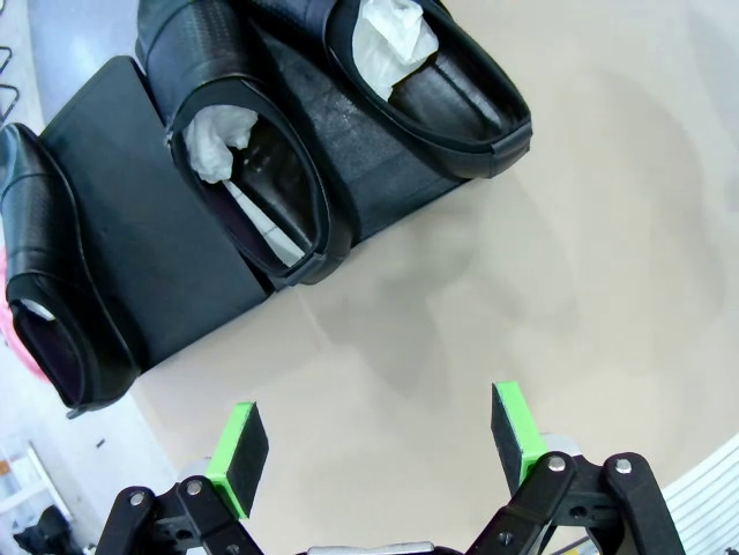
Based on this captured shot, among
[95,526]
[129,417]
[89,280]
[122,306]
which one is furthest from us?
[95,526]

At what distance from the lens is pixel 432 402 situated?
0.373 meters

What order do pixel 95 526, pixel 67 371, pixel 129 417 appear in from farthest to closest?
pixel 95 526
pixel 129 417
pixel 67 371

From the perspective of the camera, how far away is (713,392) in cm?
32.6

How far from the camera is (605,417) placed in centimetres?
34.8

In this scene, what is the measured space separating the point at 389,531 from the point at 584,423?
0.228m

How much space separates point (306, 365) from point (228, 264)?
0.128 meters

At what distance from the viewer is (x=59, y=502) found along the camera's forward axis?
1624 mm

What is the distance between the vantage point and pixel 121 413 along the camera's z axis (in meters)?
1.492

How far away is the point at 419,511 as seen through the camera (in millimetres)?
383

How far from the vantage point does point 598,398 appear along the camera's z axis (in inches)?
13.69

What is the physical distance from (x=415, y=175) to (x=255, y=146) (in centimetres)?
11.4

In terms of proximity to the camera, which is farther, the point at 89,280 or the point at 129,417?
the point at 129,417

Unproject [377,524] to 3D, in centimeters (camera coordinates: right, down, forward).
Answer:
(0.5, 25.1, 39.2)

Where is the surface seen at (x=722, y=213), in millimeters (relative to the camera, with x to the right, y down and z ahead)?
(352, -72, 312)

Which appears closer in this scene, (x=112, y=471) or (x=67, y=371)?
(x=67, y=371)

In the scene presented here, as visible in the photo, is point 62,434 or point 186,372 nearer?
point 186,372

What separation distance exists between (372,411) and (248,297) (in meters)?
0.157

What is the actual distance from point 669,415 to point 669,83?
335mm

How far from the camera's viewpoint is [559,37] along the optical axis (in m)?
0.326

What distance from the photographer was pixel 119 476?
153.1 cm

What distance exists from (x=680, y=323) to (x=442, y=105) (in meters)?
0.307

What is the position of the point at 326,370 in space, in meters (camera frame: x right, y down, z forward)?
(-0.043, 0.081, 0.386)
